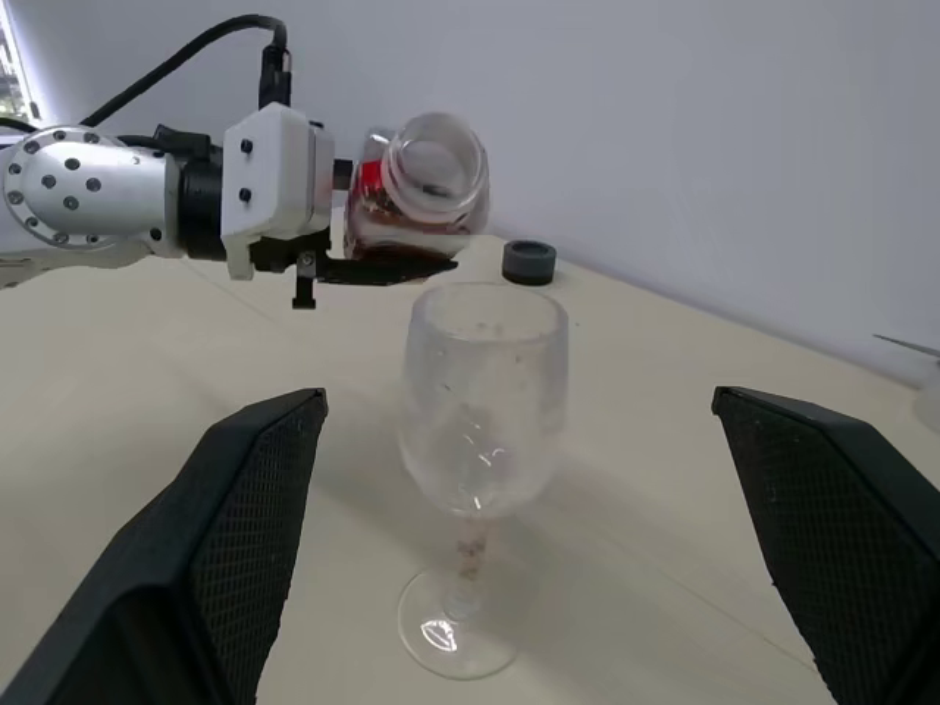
**Question:** Judging by the image, how wide do you think the drink is (millimeters)? Use a full sentence.
**Answer:** The drink is approximately 59 millimetres in width.

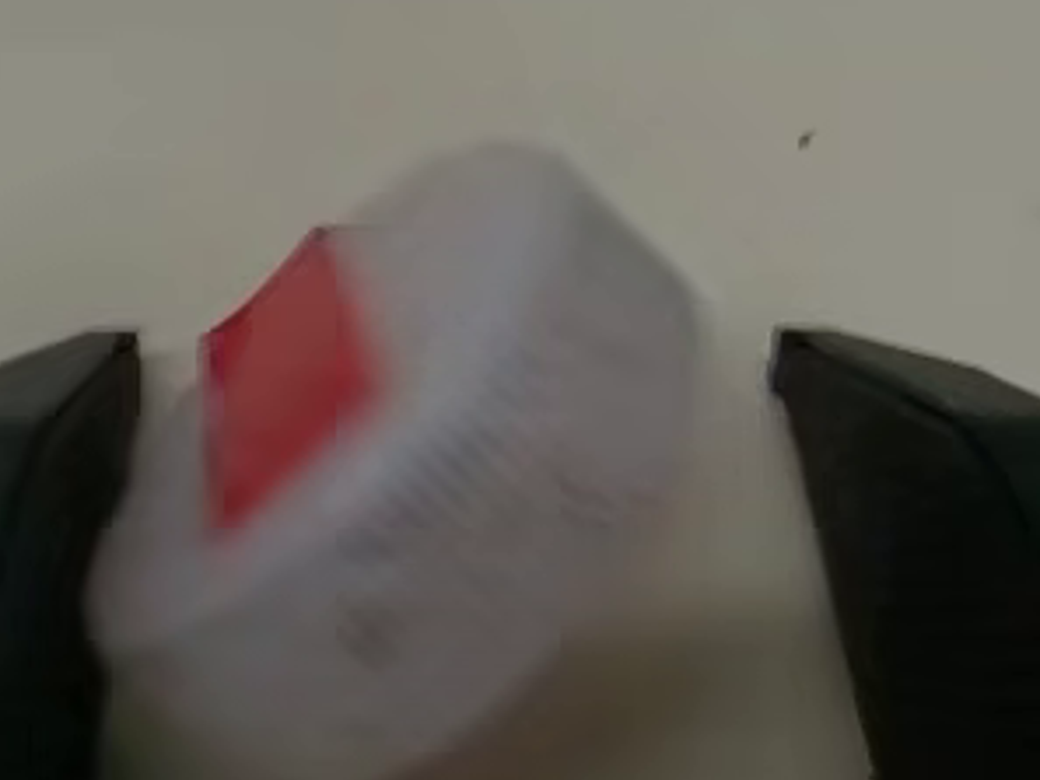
**Question:** Judging by the image, how wide do you think the bottle cap is (millimeters)? Use a full sentence.
**Answer:** The bottle cap is approximately 27 millimetres in width.

